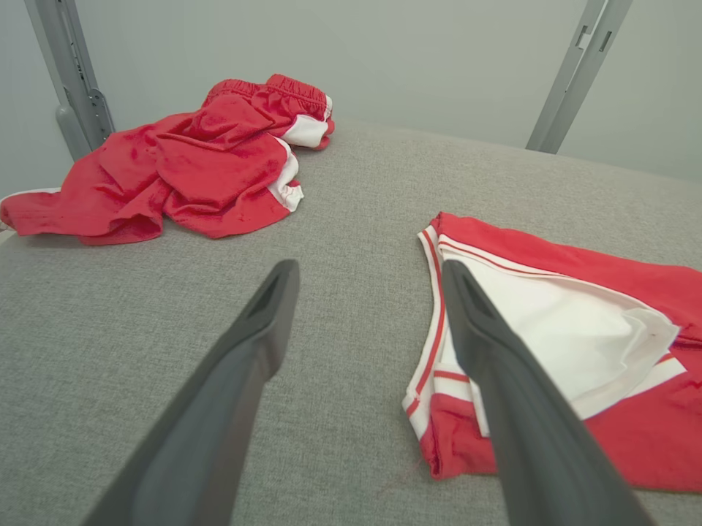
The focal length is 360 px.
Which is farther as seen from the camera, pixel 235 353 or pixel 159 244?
pixel 159 244

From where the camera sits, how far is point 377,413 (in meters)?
0.194

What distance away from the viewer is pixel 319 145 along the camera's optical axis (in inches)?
14.78

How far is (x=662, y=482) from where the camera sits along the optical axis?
177 millimetres

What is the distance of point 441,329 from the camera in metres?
0.223

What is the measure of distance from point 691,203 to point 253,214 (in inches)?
19.62

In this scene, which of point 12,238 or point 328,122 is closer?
point 12,238

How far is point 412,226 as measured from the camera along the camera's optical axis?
297 mm

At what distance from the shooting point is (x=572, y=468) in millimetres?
53

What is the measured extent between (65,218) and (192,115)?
0.143 m

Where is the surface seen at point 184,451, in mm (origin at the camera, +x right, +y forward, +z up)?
(-27, 59, -31)

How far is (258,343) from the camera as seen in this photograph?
78 mm

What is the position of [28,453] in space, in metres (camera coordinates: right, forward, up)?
(-0.156, 0.169, -0.092)

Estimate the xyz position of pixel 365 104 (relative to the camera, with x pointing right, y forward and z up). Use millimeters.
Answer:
(31, 748, 338)

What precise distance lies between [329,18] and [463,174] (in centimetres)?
48.6

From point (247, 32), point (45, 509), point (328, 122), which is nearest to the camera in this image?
point (45, 509)

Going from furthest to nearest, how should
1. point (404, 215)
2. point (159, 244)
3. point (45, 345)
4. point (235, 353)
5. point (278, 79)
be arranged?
1. point (278, 79)
2. point (404, 215)
3. point (159, 244)
4. point (45, 345)
5. point (235, 353)

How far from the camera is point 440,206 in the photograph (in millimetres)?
322

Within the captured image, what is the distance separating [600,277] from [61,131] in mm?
897

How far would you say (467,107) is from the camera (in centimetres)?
72.8

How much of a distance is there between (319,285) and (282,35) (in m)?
0.640

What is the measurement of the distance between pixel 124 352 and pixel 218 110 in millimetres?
220

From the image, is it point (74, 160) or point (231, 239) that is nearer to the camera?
point (231, 239)
